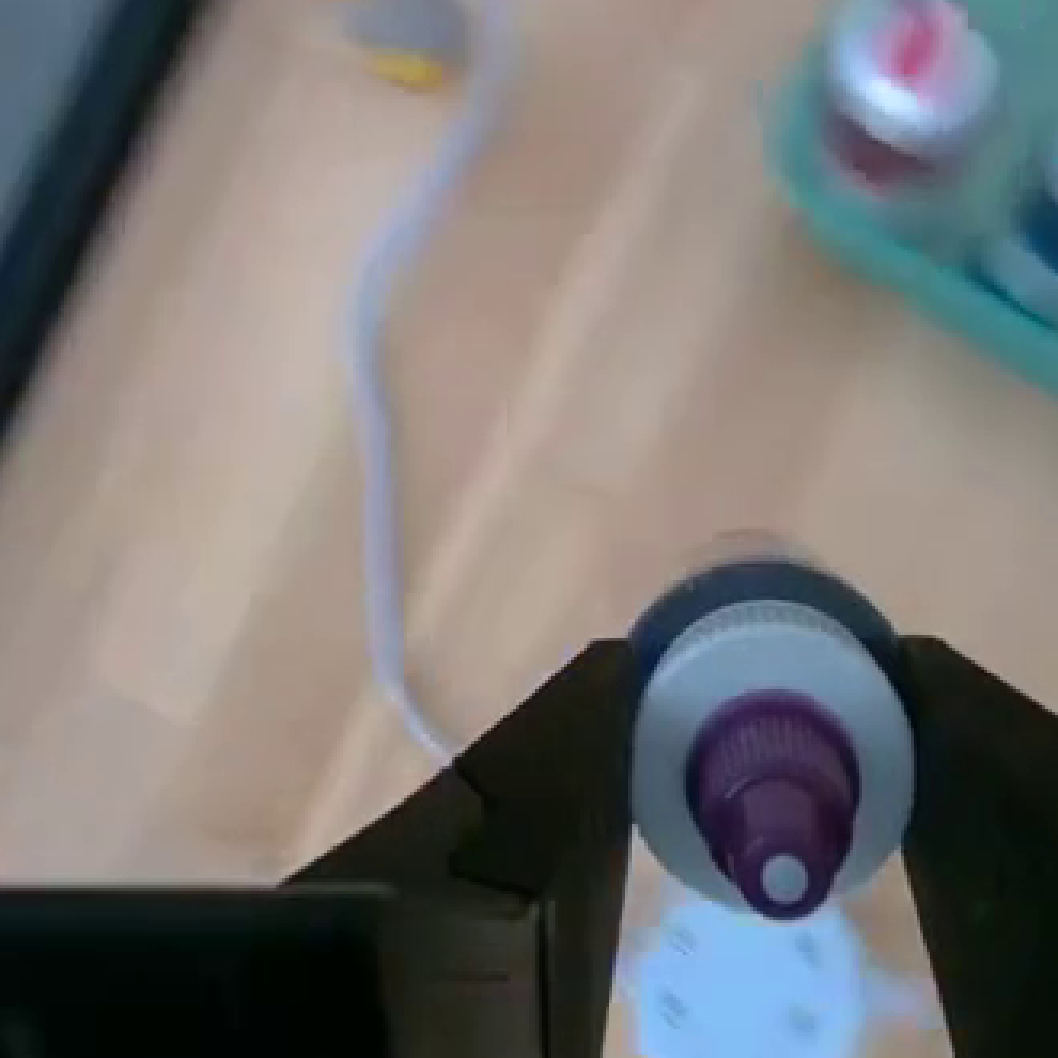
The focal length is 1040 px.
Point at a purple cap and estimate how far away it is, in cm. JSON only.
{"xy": [771, 758], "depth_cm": 8.5}
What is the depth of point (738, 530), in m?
0.318
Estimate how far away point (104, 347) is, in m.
0.334
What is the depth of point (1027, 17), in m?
0.314
